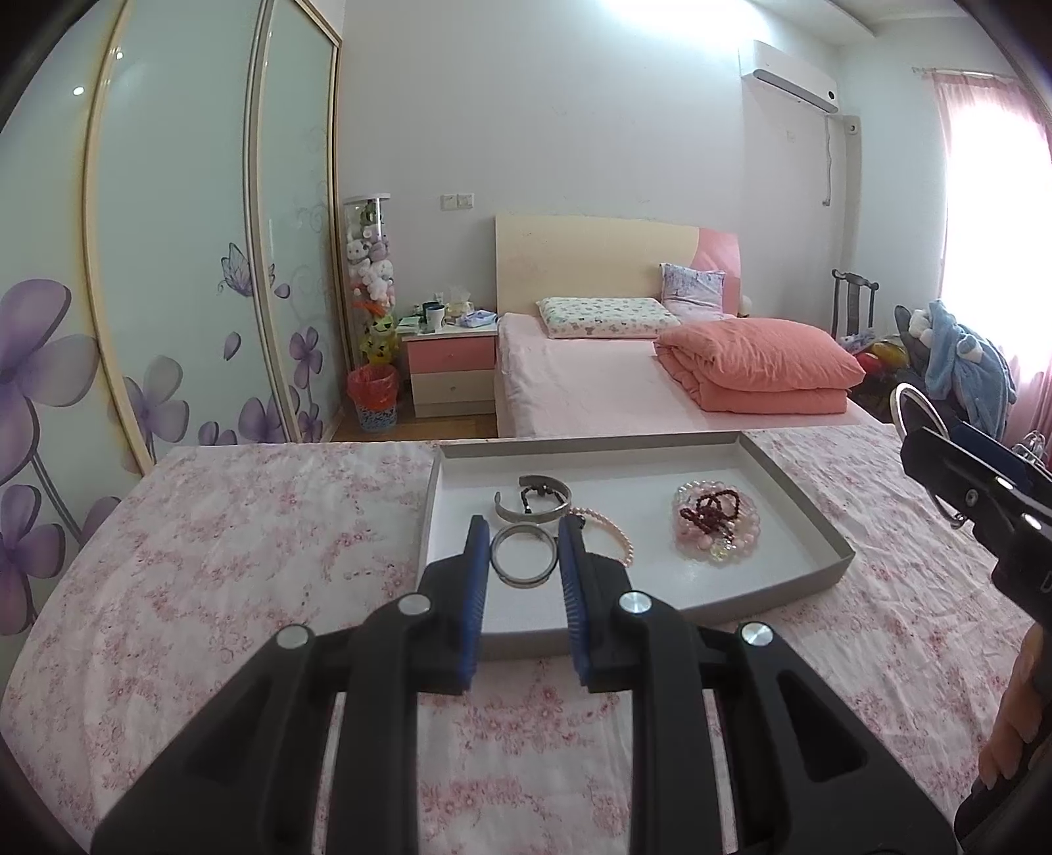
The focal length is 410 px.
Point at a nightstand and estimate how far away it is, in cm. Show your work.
Position in the image: (451, 363)
Edge pixels: (448, 325), (454, 415)
Span in pixels = sqrt((454 - 448)^2 + (415 - 325)^2) = 90 px
Real span ≈ 45.5 cm
Distance = focal length * real span / span in pixels = 410 * 45.5 / 90 = 207.3 cm
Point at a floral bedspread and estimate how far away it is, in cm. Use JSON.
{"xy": [231, 544], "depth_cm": 28.3}
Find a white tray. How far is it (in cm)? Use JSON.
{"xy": [630, 479], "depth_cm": 38.2}
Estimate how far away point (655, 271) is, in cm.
208.6
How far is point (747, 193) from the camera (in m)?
1.95
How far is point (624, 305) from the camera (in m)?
1.96
